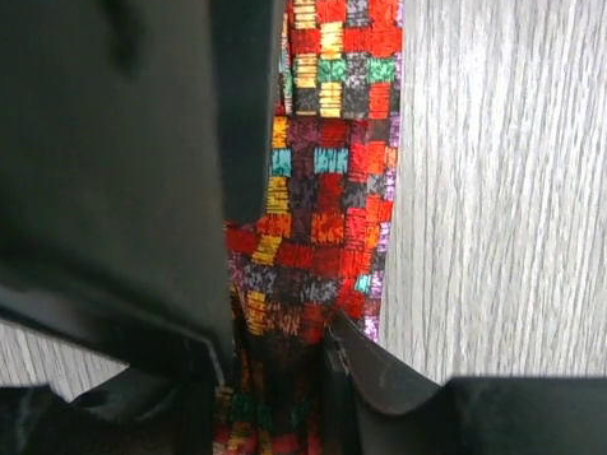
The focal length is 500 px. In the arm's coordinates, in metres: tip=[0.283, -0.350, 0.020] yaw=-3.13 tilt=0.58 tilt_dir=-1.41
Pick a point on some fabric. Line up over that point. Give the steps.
Fabric: at (310, 260)
Spot straight below the gripper: (273, 302)
Gap right in the picture ≈ 0.011 m
Gap up in the picture ≈ 0.025 m
Picture right, in the arm's axes = (cos(yaw), sin(yaw)) = (cos(-3.13), sin(-3.13)) = (-1.000, -0.012)
Picture up, in the arm's axes = (-sin(yaw), cos(yaw)) = (0.012, -1.000)
Move = gap right * picture right + gap up * picture up = 0.011 * (-1.000, -0.012) + 0.025 * (0.012, -1.000) = (-0.011, -0.025) m
Target = tip + move = (0.283, -0.350) + (-0.011, -0.025) = (0.272, -0.375) m
Length of the move = sqrt((-0.011)^2 + (-0.025)^2) = 0.027 m
Lined up to begin with (within 0.02 m)? 0.027 >= 0.02, so no
